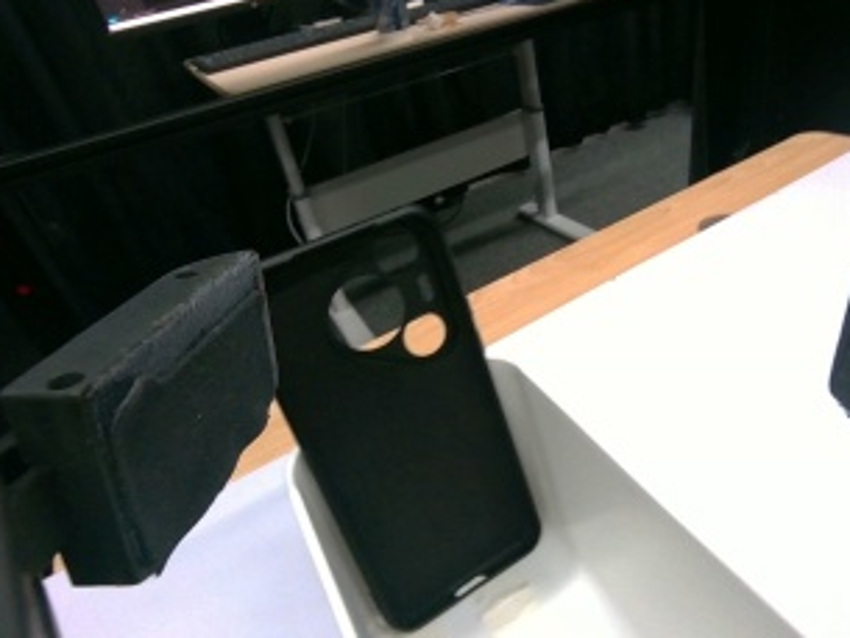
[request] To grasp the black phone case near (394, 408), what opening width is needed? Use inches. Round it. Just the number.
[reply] 3
